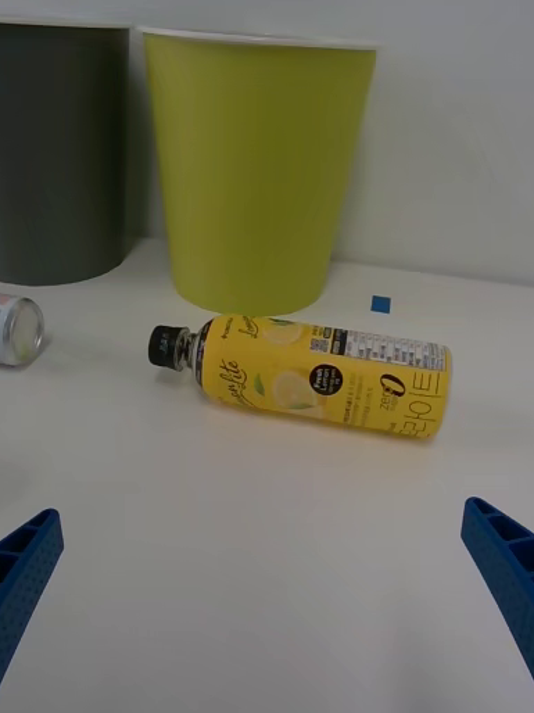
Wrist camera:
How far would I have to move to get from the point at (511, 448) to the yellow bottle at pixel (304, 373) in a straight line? 15.7 centimetres
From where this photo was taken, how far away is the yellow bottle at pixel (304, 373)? 35.2 centimetres
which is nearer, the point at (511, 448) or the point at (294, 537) The point at (294, 537)
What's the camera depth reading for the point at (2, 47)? 40.7 centimetres
